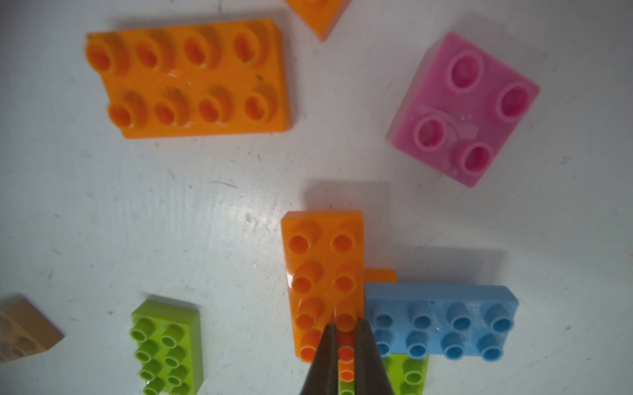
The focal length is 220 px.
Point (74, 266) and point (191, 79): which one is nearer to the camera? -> Point (191, 79), it seems.
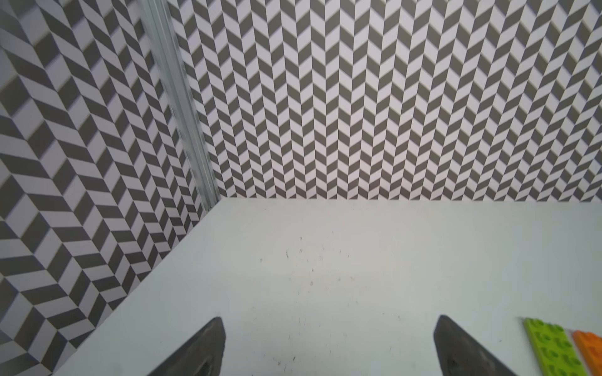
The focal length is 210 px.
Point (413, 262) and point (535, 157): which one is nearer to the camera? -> Point (413, 262), it seems.
